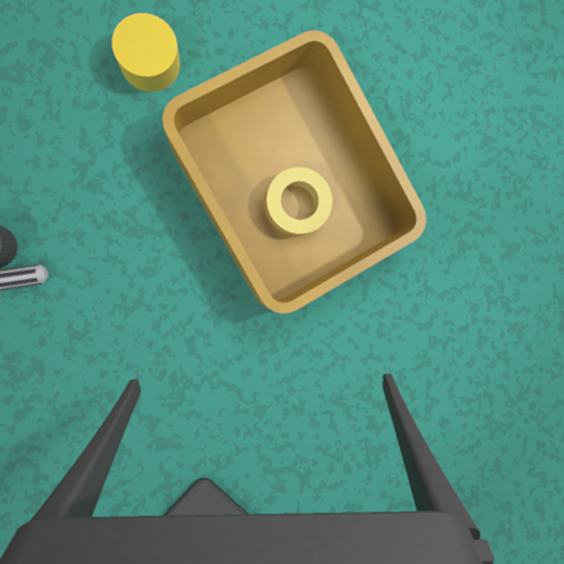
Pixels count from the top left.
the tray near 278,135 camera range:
39.8 centimeters
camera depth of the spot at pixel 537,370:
43.8 centimeters
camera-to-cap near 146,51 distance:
35.6 centimeters
